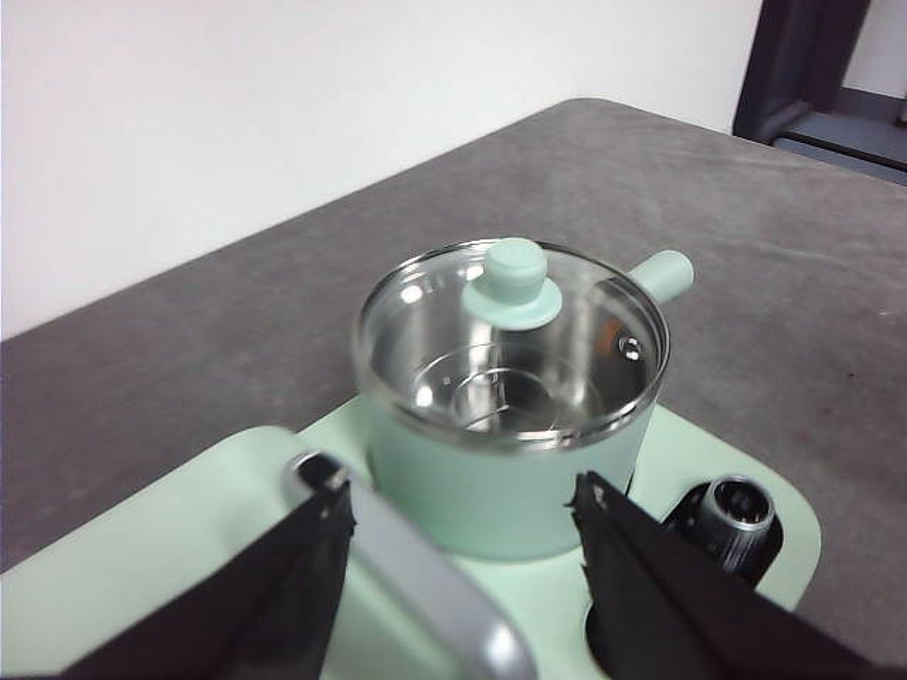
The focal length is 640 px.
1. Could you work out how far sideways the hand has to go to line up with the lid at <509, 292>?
right 20 millimetres
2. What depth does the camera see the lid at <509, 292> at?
approx. 301 millimetres
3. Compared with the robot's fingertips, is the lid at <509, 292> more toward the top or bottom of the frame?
top
